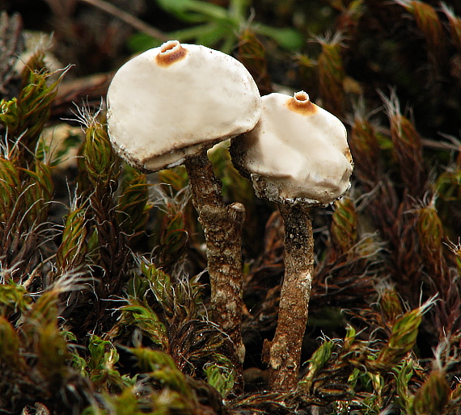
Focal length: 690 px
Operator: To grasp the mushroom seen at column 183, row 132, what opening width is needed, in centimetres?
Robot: 1
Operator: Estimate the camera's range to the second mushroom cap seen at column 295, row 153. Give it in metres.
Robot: 0.05
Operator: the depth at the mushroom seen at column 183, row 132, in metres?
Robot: 0.04
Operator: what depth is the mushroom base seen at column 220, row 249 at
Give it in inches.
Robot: 2
